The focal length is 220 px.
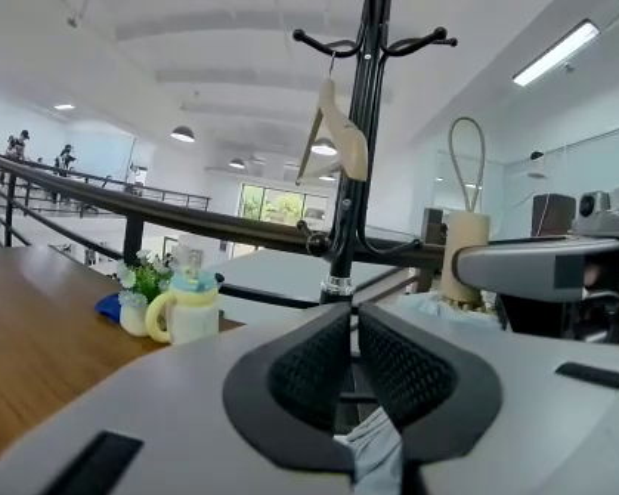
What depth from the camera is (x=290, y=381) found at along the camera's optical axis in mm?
77

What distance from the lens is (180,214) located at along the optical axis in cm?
70.2

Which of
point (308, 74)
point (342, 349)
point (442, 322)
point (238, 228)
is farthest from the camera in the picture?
point (308, 74)

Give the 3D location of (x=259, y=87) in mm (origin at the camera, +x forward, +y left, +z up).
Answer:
(3717, 1121, 3062)

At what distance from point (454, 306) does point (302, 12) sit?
3.664m

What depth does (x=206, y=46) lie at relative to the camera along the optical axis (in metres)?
2.774

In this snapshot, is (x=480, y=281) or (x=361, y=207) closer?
(x=480, y=281)

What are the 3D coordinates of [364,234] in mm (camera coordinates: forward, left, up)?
(335, -83, 19)

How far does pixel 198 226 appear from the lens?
70.5 cm

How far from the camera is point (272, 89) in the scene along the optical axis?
373.1 centimetres

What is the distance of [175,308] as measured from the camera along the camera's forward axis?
46.6 centimetres

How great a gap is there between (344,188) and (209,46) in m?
4.450

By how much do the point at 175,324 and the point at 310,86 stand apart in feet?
14.381

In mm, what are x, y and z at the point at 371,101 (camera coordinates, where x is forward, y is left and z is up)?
(294, -93, 231)

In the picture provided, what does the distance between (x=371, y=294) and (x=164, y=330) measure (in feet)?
6.157

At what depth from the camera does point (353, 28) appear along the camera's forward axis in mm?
2130

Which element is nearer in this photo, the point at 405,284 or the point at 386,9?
the point at 386,9

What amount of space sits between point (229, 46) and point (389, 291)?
14.266ft

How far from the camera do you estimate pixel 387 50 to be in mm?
260

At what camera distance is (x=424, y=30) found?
69.72 inches

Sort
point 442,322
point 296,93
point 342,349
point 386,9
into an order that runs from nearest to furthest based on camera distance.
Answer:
point 442,322, point 342,349, point 386,9, point 296,93

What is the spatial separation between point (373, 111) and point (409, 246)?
0.235 m

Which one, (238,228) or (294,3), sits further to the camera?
(294,3)
